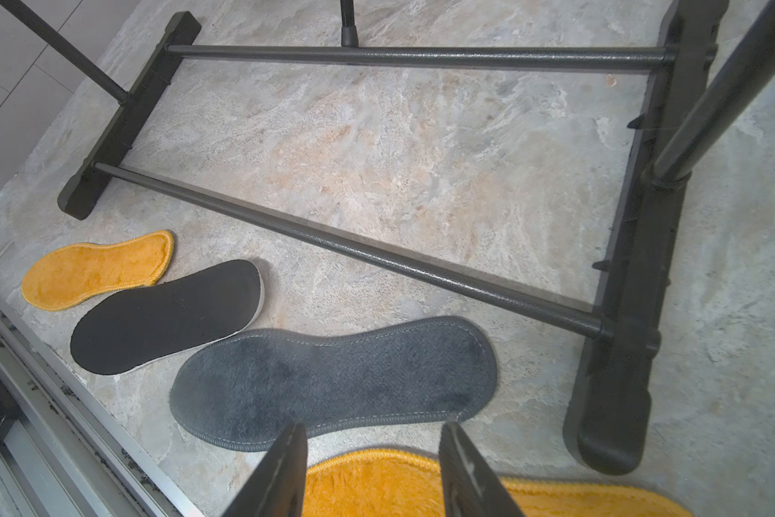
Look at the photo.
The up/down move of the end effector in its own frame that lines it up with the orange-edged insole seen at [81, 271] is 8 centimetres down.
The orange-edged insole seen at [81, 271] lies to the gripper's left.
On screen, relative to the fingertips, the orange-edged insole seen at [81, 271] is higher.
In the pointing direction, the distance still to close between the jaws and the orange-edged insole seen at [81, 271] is 25 centimetres.
